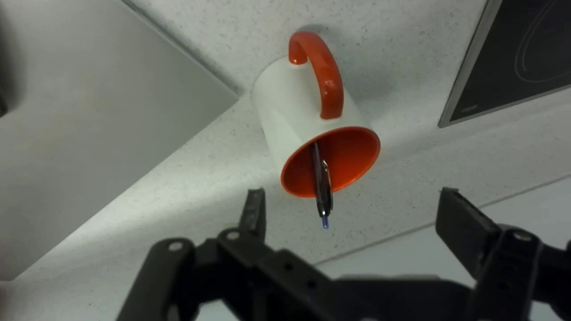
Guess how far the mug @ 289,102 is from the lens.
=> Approximately 25.2cm.
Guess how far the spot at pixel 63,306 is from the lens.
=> Approximately 41.1cm.
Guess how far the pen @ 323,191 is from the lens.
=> Approximately 27.4cm.
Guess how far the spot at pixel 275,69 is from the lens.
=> Approximately 27.9cm.
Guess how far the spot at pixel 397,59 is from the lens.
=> Approximately 32.7cm.
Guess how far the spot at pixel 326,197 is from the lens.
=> Approximately 27.3cm.
